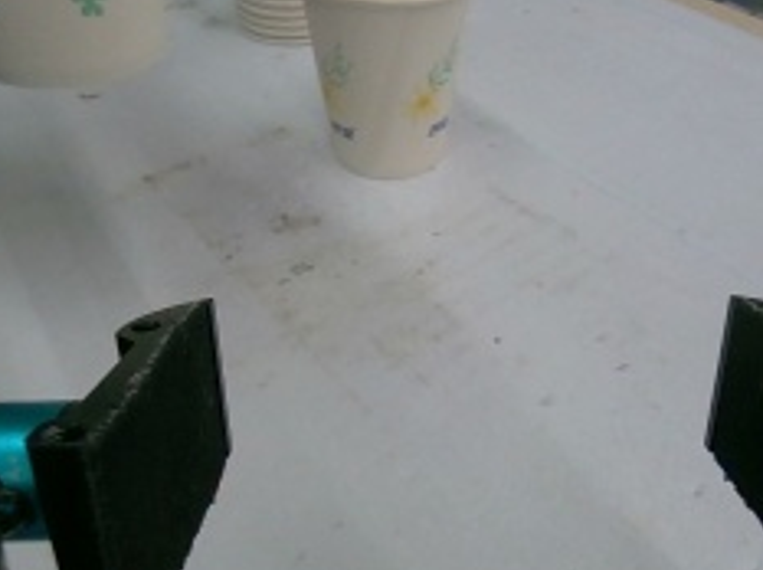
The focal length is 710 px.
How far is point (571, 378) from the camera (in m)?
0.245
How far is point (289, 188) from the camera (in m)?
0.317
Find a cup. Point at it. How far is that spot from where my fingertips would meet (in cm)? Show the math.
Where the fingertips would meet: at (468, 423), depth ≈ 11.2 cm
Cup: at (384, 31), depth ≈ 26.8 cm
Forward = object depth - fingertip depth = 26.8 - 11.2 = 15.6 cm
Right of the fingertips ≈ -1.9 cm
Down from the fingertips ≈ -13.9 cm
Straight-line distance = √(forward² + right² + down²) = √(15.6² + (-1.9)² + (-13.9)²) = 21.0 cm
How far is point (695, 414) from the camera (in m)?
0.235
